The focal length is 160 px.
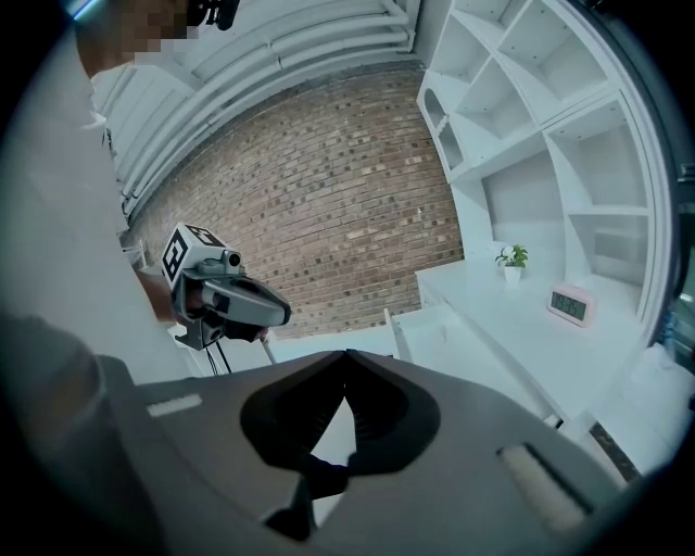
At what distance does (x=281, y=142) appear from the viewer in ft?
3.415

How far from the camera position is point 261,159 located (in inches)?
42.72

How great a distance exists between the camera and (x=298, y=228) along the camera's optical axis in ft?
3.889

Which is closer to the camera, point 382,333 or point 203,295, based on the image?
point 203,295

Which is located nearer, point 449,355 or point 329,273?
point 449,355

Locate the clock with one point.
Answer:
(570, 305)

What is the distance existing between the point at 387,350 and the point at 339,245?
0.938 m

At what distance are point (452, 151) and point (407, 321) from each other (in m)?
1.048

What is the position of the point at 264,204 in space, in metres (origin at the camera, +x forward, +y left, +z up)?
(1.169, 0.664, 0.555)

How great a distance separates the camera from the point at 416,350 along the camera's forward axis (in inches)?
21.39

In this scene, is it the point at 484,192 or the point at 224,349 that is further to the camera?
the point at 224,349

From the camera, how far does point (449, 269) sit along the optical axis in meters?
0.889

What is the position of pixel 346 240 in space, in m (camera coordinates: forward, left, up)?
(1.169, 0.006, 0.244)

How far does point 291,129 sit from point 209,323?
1.494 m

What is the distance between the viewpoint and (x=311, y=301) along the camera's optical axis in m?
1.307

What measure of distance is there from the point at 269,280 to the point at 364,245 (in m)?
0.833

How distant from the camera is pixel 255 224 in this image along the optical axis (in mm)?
1212

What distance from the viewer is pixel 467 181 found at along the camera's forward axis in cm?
84.9
